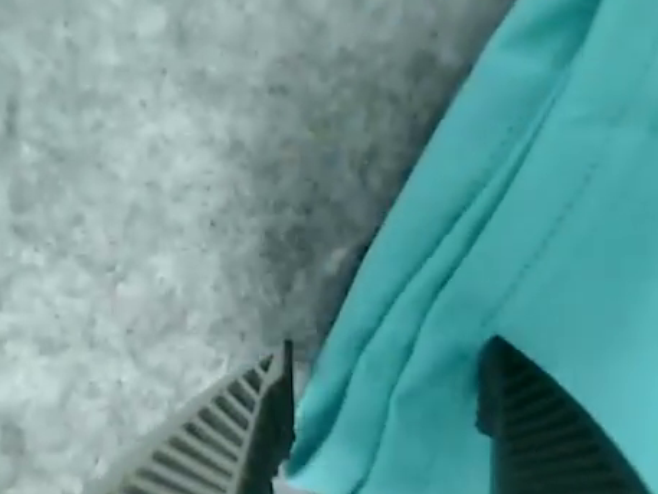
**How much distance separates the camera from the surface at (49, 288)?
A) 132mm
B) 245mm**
A

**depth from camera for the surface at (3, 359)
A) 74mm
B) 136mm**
B

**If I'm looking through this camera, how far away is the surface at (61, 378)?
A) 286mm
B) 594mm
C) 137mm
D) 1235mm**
C

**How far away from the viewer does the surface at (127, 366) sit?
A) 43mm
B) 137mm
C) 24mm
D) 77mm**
B

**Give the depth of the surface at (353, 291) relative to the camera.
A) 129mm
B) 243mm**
A

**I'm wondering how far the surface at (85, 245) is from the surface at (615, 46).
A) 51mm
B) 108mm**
B

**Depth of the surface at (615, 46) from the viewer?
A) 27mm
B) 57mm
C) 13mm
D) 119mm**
D

